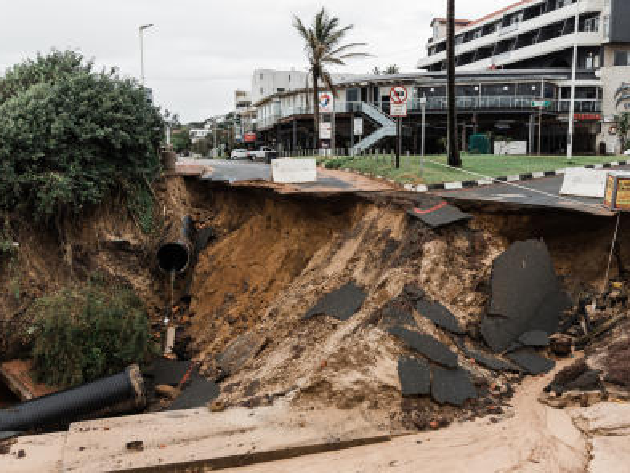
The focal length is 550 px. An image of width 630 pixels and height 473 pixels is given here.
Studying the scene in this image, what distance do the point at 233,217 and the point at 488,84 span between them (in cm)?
3310

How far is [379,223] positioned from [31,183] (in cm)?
902

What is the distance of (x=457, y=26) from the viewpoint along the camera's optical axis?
62.2m

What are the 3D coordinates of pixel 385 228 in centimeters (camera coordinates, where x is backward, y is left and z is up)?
(-1163, -151, 17)

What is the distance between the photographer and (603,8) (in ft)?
140

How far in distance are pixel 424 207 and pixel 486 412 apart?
4.70 meters

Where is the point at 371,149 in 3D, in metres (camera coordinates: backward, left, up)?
(-43.08, -4.46, 6.82)

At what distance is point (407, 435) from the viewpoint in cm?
755

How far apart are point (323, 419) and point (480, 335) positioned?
11.0 ft

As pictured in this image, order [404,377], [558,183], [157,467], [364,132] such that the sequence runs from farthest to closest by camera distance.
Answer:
1. [364,132]
2. [558,183]
3. [404,377]
4. [157,467]

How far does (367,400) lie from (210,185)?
1254 cm

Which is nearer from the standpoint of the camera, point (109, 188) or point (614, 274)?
point (614, 274)

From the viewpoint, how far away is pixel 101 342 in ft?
39.4

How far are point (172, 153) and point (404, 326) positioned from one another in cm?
1243

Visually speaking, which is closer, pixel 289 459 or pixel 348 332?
pixel 289 459

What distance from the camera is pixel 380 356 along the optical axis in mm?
8534

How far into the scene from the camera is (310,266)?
13134mm

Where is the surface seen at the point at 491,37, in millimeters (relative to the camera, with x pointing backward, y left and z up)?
(-54695, -17802, 20027)

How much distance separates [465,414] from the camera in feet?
25.7

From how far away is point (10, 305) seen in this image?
1300 cm

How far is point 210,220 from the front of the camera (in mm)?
18429

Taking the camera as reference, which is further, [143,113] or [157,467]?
[143,113]

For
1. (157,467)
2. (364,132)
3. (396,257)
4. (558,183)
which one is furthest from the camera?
(364,132)
